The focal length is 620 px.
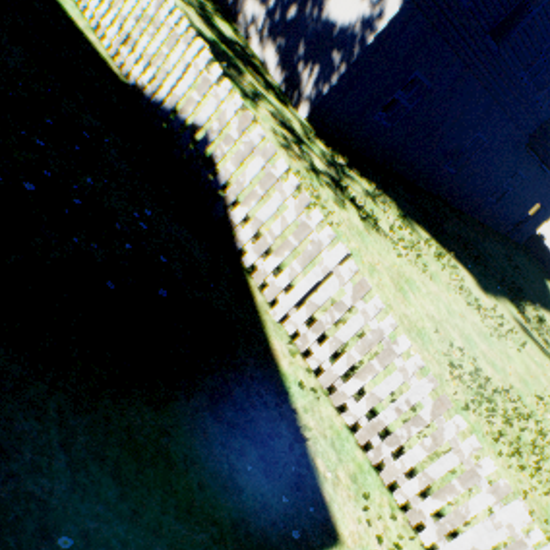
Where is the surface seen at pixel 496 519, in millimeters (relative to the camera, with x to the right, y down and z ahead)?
(2314, 2571, 5931)

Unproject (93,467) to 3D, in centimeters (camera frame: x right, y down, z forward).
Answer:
(-129, 141, 455)

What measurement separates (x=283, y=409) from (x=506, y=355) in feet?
32.6

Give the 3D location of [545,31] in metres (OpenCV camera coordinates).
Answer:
(7.69, -6.75, 18.06)

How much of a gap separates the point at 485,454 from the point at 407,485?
141 inches

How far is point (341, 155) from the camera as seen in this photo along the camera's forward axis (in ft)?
53.6

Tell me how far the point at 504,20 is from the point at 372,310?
1358 centimetres

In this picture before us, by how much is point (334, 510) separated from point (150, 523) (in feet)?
7.03

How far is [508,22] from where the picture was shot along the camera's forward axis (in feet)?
57.6

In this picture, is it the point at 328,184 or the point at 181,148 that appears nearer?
the point at 181,148

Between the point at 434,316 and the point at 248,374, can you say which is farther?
the point at 434,316

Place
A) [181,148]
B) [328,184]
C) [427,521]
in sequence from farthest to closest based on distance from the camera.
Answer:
[328,184] > [181,148] > [427,521]

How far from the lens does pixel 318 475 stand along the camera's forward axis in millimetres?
6178

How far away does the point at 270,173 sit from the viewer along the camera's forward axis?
816 cm

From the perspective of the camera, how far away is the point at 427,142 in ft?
64.0

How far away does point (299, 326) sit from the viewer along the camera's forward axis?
25.2 ft

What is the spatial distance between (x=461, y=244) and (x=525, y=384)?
22.5ft

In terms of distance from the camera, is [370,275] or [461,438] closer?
[461,438]

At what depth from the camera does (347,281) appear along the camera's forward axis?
737 cm

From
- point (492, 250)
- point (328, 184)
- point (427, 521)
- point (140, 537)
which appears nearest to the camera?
point (140, 537)

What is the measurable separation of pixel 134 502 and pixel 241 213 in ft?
15.0

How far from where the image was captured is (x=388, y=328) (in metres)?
6.95

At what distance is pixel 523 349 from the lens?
54.2 ft
